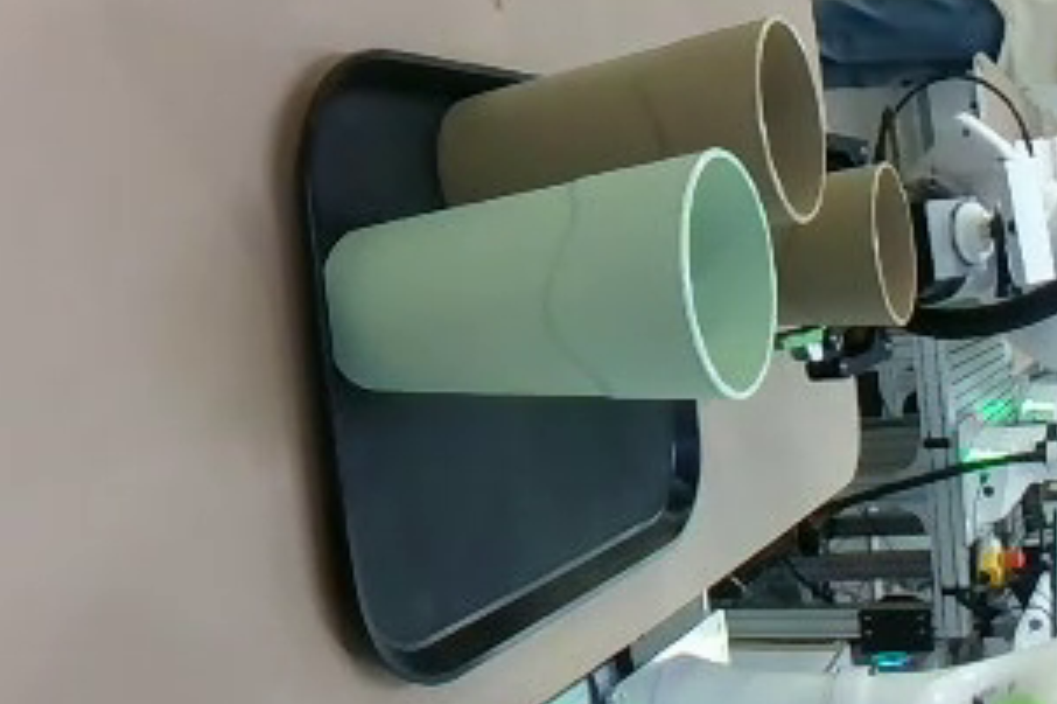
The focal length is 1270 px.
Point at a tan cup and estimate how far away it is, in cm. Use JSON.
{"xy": [733, 85], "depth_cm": 48.6}
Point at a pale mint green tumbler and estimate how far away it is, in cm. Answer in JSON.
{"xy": [617, 285], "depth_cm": 40.9}
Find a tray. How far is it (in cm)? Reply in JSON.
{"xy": [477, 513], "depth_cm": 56.5}
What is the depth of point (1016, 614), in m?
2.483
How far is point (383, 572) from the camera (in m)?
0.499
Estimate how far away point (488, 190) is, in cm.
54.9
